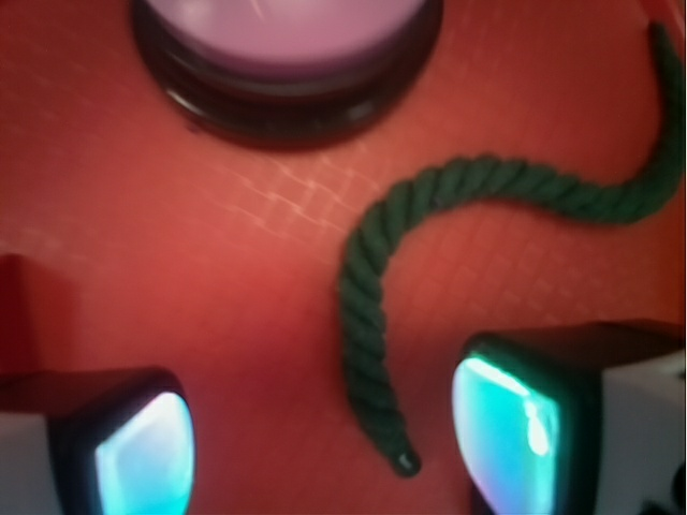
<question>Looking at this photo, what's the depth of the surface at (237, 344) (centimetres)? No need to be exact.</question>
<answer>I'd estimate 10 cm.</answer>
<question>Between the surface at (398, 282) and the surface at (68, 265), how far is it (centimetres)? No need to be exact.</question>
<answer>Around 9 cm, point to point.</answer>
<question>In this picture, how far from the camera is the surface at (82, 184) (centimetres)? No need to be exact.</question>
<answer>The camera is 10 cm from the surface at (82, 184).</answer>
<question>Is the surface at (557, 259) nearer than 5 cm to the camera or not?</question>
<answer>nope</answer>
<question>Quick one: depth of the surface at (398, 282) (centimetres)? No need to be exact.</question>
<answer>The camera is 10 cm from the surface at (398, 282).</answer>
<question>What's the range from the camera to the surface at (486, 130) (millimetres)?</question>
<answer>I'd say 106 mm.</answer>
